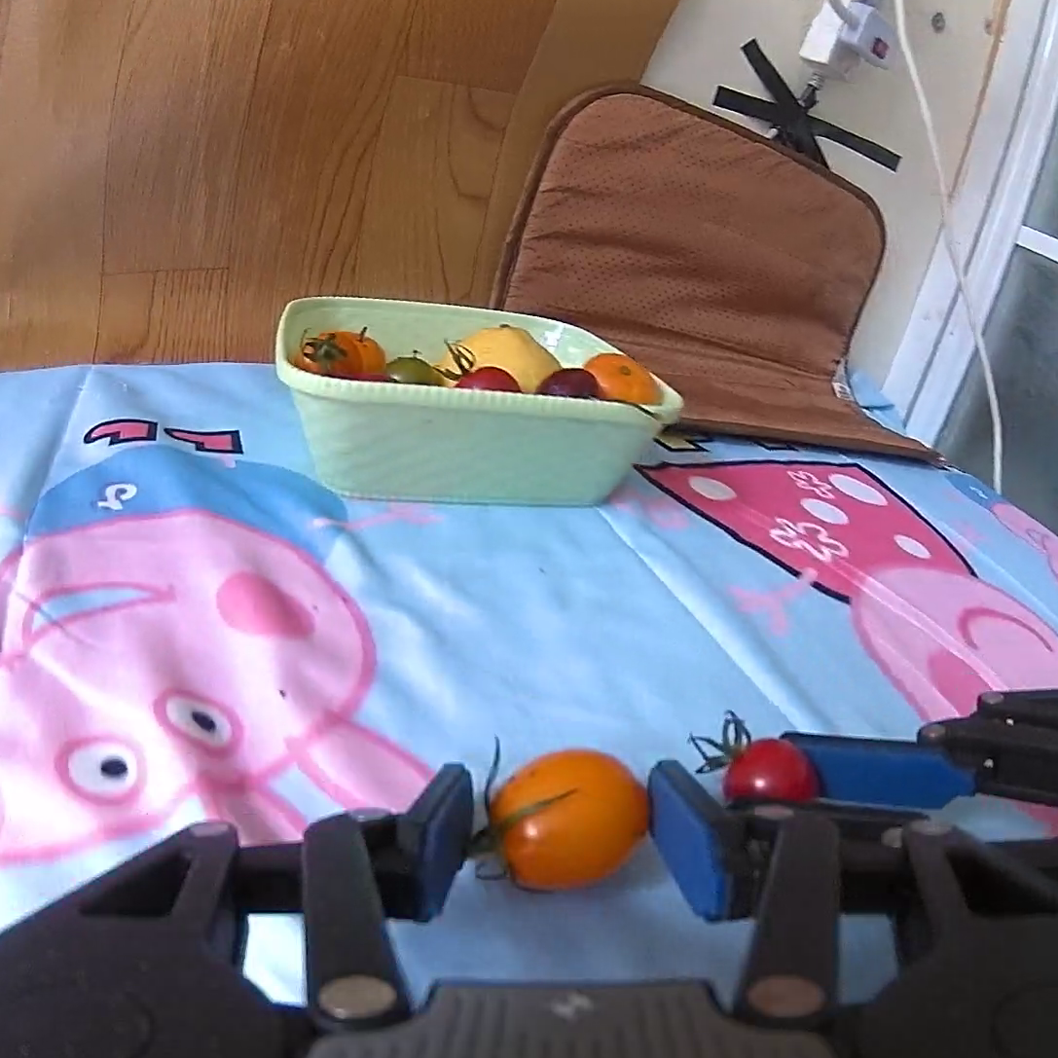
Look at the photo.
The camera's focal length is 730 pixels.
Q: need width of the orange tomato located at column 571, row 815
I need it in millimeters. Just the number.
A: 33
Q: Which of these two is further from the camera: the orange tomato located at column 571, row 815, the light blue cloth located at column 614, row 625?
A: light blue cloth
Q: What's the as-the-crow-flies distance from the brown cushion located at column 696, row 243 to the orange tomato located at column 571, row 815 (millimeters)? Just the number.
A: 504
